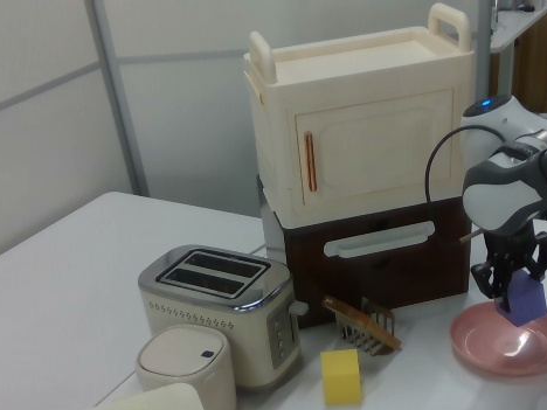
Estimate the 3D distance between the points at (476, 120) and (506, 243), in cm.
20.5
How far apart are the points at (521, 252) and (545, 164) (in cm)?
32.1
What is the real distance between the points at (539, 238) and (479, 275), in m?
0.115
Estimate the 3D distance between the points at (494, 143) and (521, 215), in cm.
14.3
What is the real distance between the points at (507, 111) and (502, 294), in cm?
31.4
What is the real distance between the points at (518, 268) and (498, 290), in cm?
4.7
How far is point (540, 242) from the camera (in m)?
1.130
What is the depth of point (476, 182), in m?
0.905
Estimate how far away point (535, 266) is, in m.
1.133
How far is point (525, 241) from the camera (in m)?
1.076
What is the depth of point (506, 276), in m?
1.121
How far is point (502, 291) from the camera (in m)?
1.139
